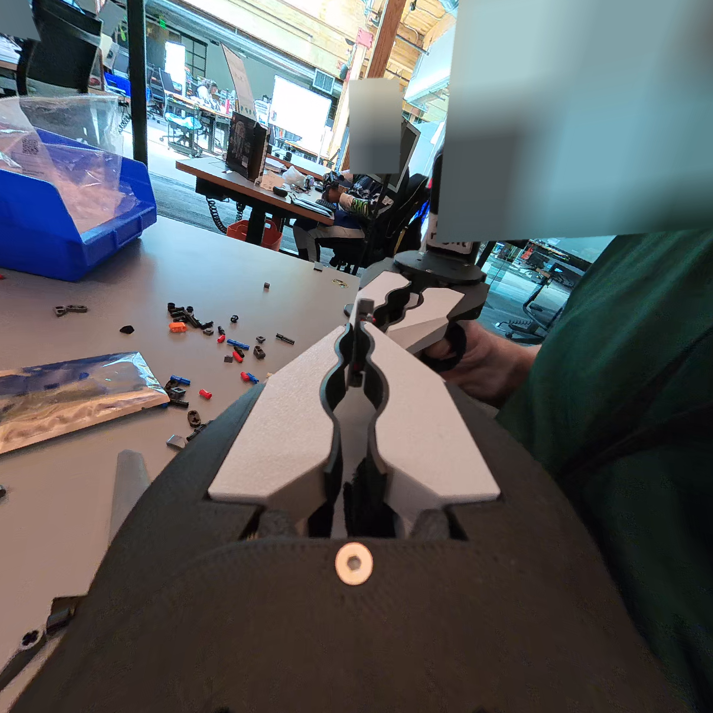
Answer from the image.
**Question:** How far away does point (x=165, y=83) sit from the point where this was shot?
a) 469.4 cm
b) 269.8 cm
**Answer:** a

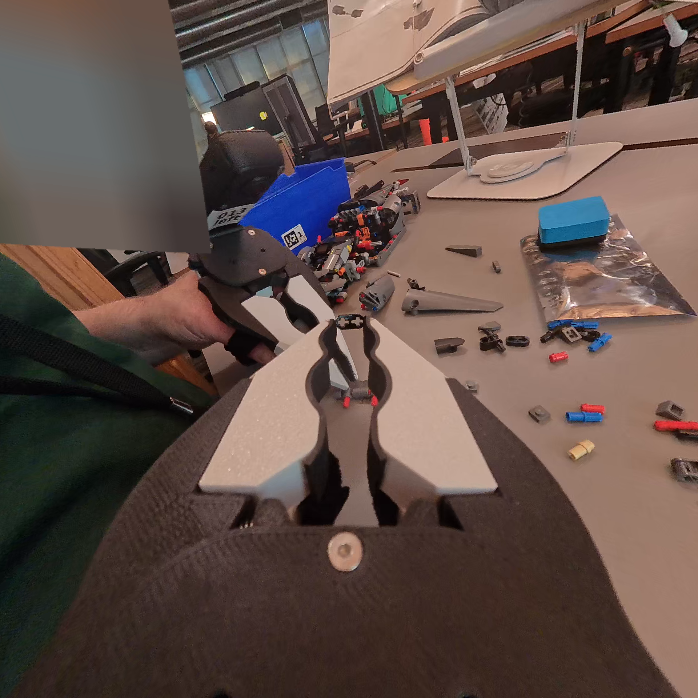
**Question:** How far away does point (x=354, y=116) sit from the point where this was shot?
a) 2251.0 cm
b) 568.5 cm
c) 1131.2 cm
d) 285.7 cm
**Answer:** d

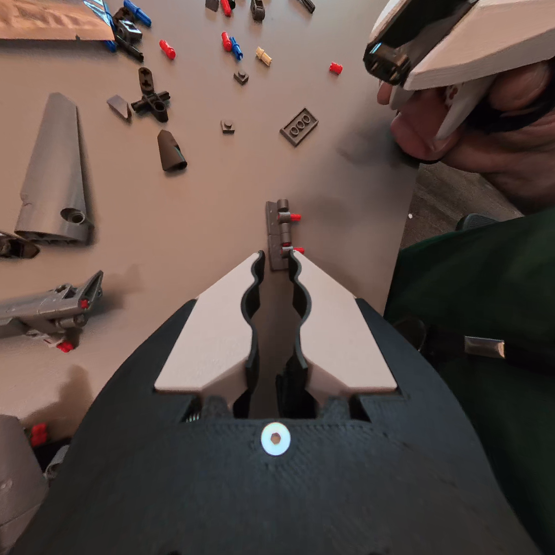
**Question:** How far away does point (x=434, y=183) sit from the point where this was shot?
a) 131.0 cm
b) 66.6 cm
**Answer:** a

